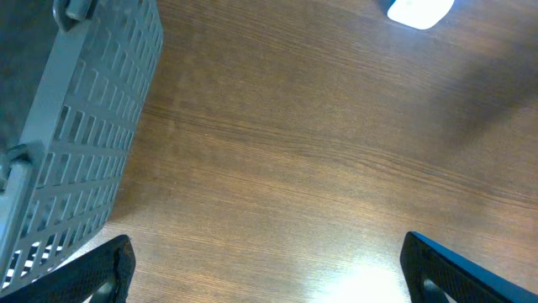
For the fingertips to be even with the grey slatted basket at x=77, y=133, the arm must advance 15 cm.
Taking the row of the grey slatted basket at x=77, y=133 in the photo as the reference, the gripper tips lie below it.
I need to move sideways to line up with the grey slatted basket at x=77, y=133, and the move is 17 cm left.
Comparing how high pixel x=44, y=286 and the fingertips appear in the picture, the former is lower.
